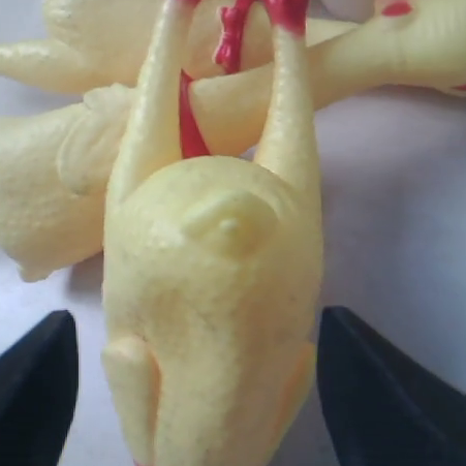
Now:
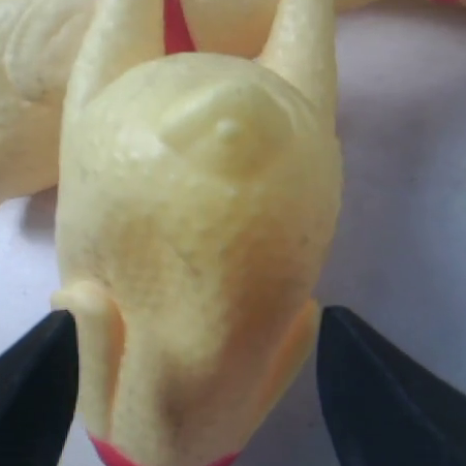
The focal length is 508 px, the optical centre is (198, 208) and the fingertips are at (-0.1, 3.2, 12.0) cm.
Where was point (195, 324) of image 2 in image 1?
[215, 369]
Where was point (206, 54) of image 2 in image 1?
[213, 157]
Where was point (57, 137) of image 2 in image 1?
[102, 227]
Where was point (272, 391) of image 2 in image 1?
[282, 421]
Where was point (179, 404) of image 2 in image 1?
[207, 434]
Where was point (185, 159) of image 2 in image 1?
[200, 247]
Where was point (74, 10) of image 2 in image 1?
[109, 124]
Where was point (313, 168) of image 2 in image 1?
[296, 245]
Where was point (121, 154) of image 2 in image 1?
[153, 243]
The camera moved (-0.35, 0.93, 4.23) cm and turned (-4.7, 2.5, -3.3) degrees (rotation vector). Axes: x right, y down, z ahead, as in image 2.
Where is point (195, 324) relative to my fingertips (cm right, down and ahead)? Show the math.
Same point in image 1: (215, 369)
Lens distortion: small
Without the rotation = (215, 369) rotated by (4.7, -2.5, 3.3) degrees = (185, 324)
Disparity in x = 185 − 195 = -10 px
Pixels from centre = 185 − 198 = -13 px
Depth = (focal length × move right − pixels from centre × move ahead) / disparity = (508 × (-0.35) − (-13) × 4.23) / (-10) = (-177.8 − (-54.99)) / (-10) = -122.81 / (-10) = 12.3 cm
Right of the camera = (x − centre x) × depth / focal length = (195 − 198) × 12.3 / 508 = -0.1 cm
Down from the camera = (y − centre y) × depth / focal length = (324 − 208) × 12.3 / 508 = 2.8 cm
Offset = (right, down, depth) − fingertips = (-0.1, 2.8, 12.3) − (-0.1, 3.2, 12.0) = (0.0, -0.4, 0.3) cm
Is that point where the fingertips would close? yes
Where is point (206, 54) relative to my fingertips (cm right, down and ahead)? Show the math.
Same point in image 1: (213, 157)
Lens distortion: small
Without the rotation = (213, 157) rotated by (4.7, -2.5, 3.3) degrees = (195, 115)
Disparity in y = 115 − 54 = 61 px
Pixels from centre = 115 − 208 = -93 px
Depth = (focal length × move down − pixels from centre × move ahead) / disparity = (508 × 0.93 − (-93) × 4.23) / 61 = (472.44 − (-393.39)) / 61 = 865.83 / 61 = 14.2 cm
Right of the camera = (x − centre x) × depth / focal length = (206 − 198) × 14.2 / 508 = 0.2 cm
Down from the camera = (y − centre y) × depth / focal length = (54 − 208) × 14.2 / 508 = -4.3 cm
Offset = (right, down, depth) − fingertips = (0.2, -4.3, 14.2) − (-0.1, 3.2, 12.0) = (0.3, -7.5, 2.2) cm
Is that point where the fingertips would close? no
